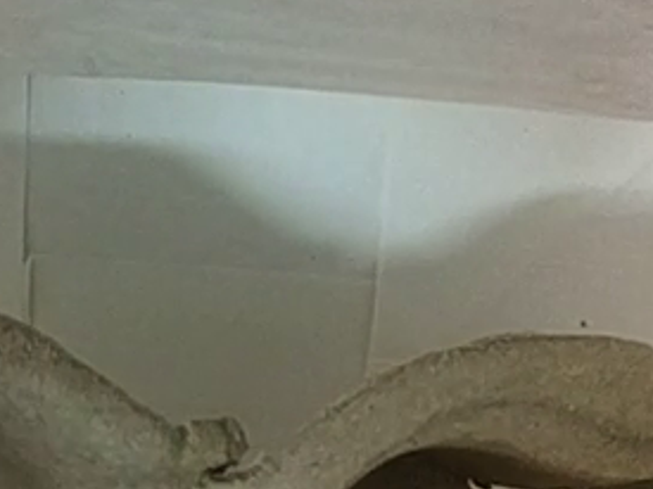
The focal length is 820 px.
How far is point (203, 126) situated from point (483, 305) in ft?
0.225

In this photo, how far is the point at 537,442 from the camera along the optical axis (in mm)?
98

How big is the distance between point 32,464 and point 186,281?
77 millimetres

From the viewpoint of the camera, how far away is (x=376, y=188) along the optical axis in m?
0.163

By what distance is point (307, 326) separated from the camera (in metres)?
0.167

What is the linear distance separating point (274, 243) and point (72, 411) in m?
0.086

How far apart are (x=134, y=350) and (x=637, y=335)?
0.367ft

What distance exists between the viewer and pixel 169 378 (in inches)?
6.50

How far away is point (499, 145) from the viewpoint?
0.164m

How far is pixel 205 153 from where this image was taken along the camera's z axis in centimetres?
15.7

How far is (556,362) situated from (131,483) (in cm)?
5.2

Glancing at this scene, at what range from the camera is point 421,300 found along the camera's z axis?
0.554ft

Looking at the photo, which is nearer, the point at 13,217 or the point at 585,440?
the point at 585,440

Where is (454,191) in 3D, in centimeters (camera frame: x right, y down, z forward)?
(2.6, -1.1, 16.5)

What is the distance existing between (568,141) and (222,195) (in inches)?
2.87

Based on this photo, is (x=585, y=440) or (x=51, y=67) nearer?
(x=585, y=440)

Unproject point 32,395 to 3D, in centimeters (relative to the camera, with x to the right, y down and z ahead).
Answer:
(-3.0, 1.6, 7.9)

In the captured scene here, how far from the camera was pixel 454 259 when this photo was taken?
0.168 metres

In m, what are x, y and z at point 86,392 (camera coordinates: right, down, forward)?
(-0.025, 0.015, 0.081)

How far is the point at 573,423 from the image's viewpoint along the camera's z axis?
0.098 m

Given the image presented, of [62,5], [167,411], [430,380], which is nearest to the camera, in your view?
[430,380]

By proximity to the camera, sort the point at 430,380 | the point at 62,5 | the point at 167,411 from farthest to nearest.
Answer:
the point at 167,411 → the point at 62,5 → the point at 430,380
